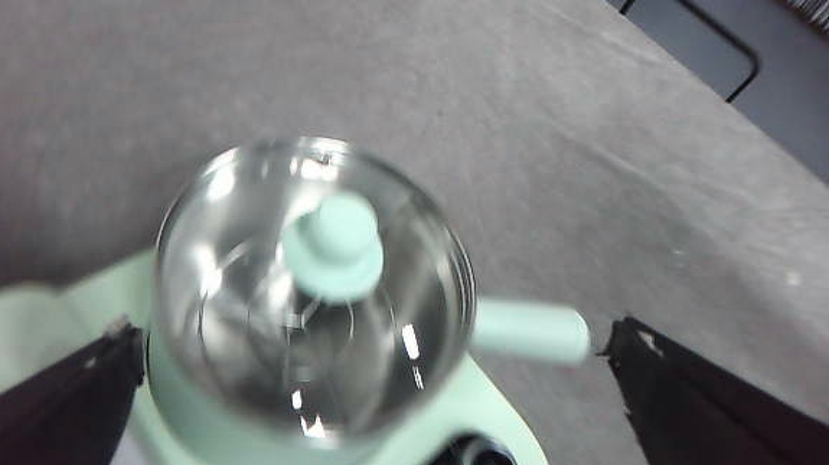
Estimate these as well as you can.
- Tool tip moves 0.09 meters along its heading. Still short of the lid @ (x=309, y=284) afterwards?
- Yep.
- Should the TCP slide left or right to align with the lid @ (x=309, y=284)? Use a full sentence.
- Compared with the jaws, the lid @ (x=309, y=284) is off to the left.
